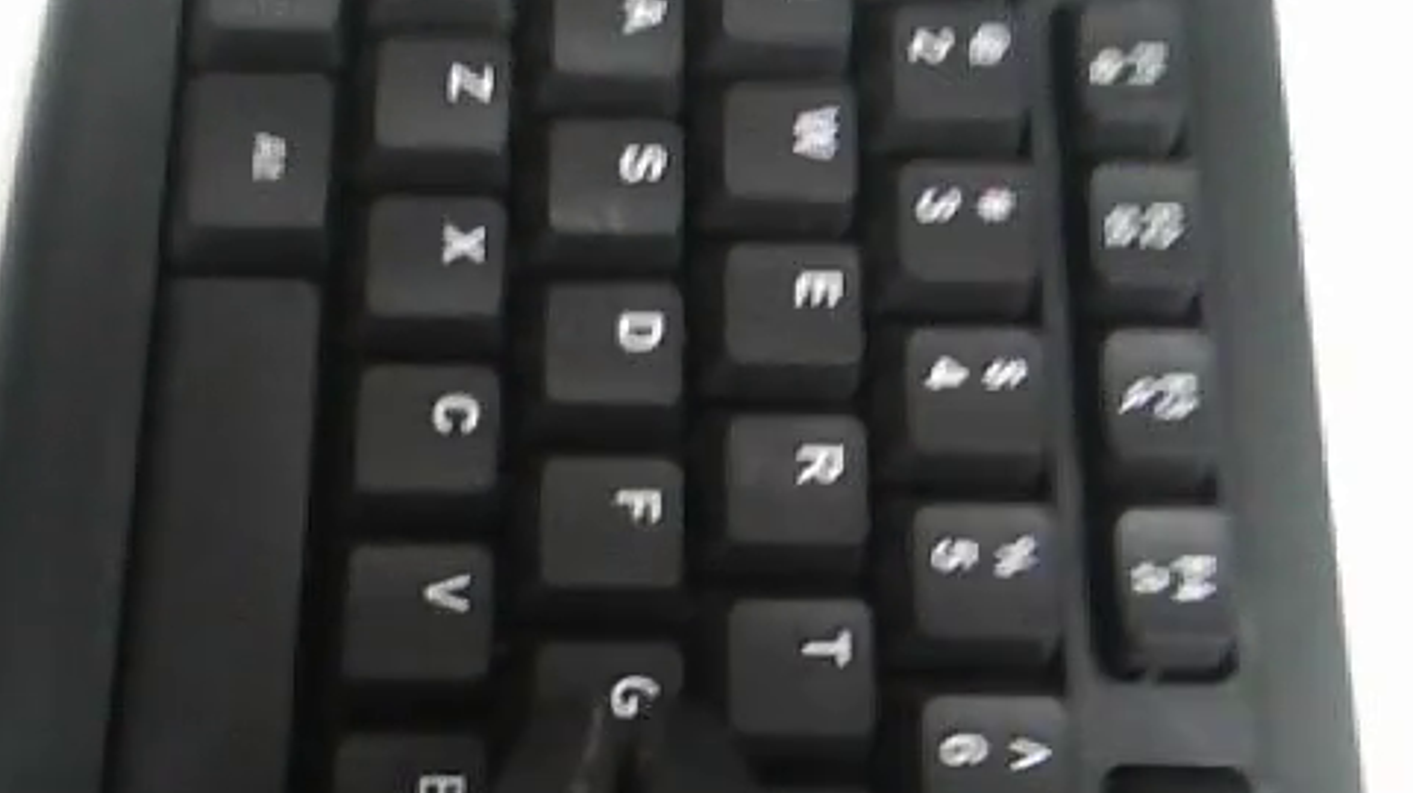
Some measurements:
Input: Teleop here, how wide is the key at (257, 133) so I can set the jaws in m?
Output: 0.016 m.
Input: How far back from the lens is the key at (257, 133) in m?
Output: 0.156 m.
Input: Between the key at (257, 133) and the keyboard at (635, 268), what's the distance in m?
Output: 0.043 m.
